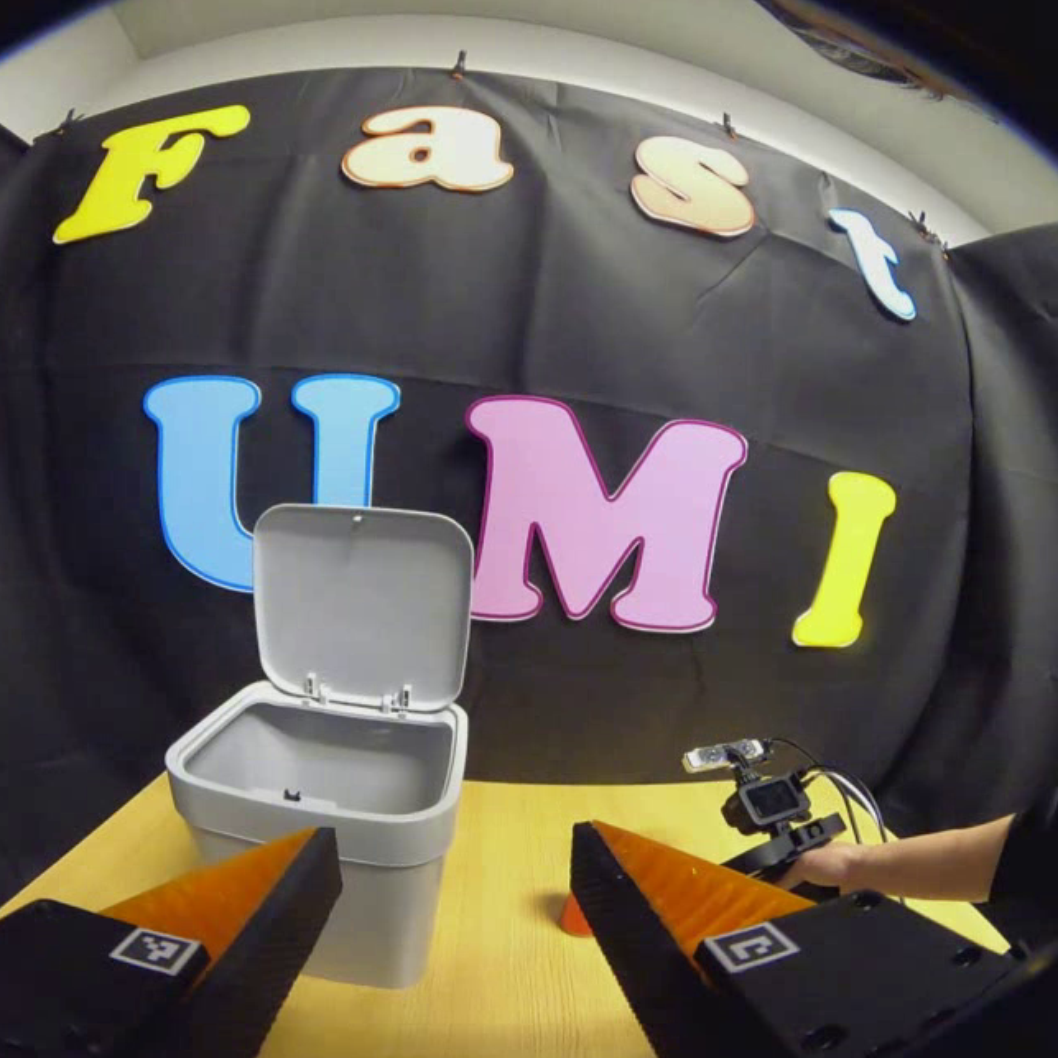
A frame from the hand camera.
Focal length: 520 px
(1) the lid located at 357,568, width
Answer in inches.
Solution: 7.5
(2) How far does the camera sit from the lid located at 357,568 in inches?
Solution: 16.9
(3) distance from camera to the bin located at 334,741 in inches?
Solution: 19.1
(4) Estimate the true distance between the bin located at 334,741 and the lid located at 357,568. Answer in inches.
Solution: 8.0
